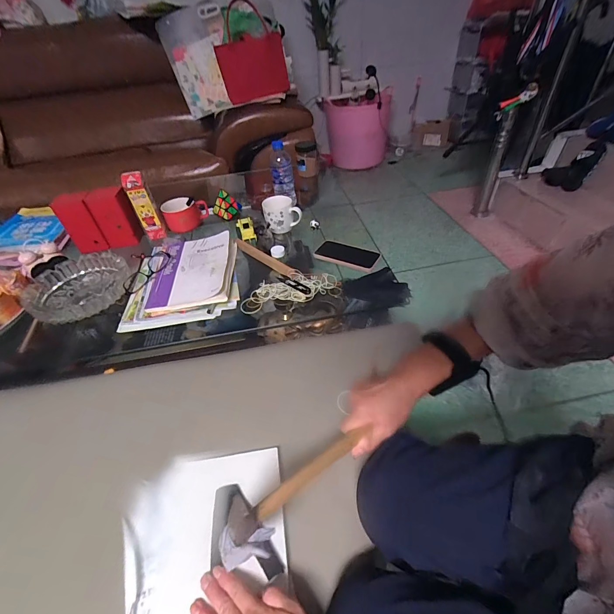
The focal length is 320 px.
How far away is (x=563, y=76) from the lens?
1.363 m

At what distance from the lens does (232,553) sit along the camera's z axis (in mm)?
317

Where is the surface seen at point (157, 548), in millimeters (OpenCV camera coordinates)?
(-196, 317, 419)

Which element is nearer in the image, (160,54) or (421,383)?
(421,383)

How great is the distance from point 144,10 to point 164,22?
0.532 ft

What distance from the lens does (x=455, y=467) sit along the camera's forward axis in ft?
1.301

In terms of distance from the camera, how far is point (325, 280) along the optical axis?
711 millimetres

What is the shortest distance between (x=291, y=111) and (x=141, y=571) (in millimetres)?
1788

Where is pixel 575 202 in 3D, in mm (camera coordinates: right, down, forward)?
(1152, -448, 1370)

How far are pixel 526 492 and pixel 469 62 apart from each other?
2513mm

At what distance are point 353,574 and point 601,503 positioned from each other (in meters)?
0.280

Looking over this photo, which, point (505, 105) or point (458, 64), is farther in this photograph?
point (458, 64)

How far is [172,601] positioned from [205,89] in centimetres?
212.6

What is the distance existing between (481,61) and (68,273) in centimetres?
249.0

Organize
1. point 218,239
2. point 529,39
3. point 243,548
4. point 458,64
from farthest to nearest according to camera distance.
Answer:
1. point 458,64
2. point 529,39
3. point 218,239
4. point 243,548

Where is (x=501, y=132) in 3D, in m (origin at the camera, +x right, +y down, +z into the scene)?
(0.863, -0.776, 1.417)

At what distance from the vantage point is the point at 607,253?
289 millimetres

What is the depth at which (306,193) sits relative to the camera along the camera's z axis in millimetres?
1374

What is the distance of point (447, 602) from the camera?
0.314m

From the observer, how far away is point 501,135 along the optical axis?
1436mm

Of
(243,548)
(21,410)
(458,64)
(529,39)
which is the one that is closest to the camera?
(243,548)

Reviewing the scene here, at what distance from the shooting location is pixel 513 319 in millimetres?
359

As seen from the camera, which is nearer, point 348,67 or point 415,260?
point 415,260
